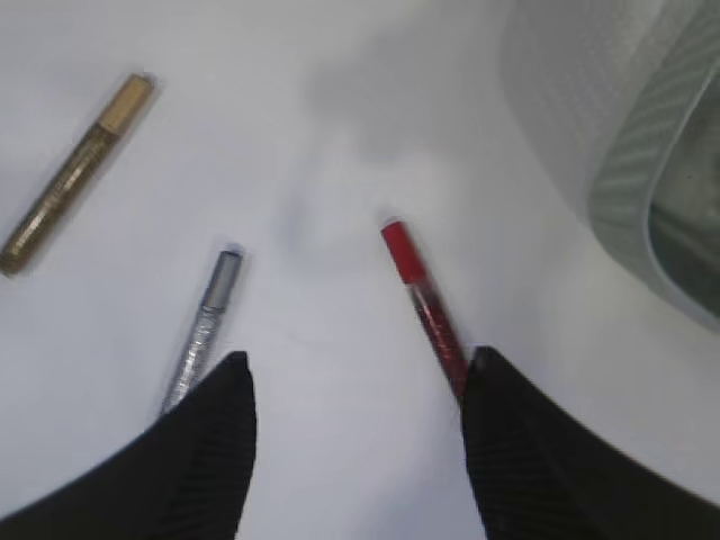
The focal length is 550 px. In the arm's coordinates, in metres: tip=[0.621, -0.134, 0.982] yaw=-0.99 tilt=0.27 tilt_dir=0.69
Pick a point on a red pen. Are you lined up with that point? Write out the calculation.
Red pen: at (426, 309)
Spot straight below the gripper: (360, 242)
Error right in the image ~ 0.036 m
Error up in the image ~ -0.034 m
Image right, in the arm's axes = (cos(yaw), sin(yaw)) = (cos(-0.99), sin(-0.99)) = (0.549, -0.836)
Image up, in the arm's axes = (-sin(yaw), cos(yaw)) = (0.836, 0.549)
Move = error right * image right + error up * image up = 0.036 * (0.549, -0.836) + (-0.034) * (0.836, 0.549) = (-0.009, -0.049) m
Goal = tip + move = (0.621, -0.134) + (-0.009, -0.049) = (0.612, -0.183) m
Distance to move = sqrt((-0.009)**2 + (-0.049)**2) = 0.050 m
Lined up (within 0.02 m)? 0.050 >= 0.02, so no
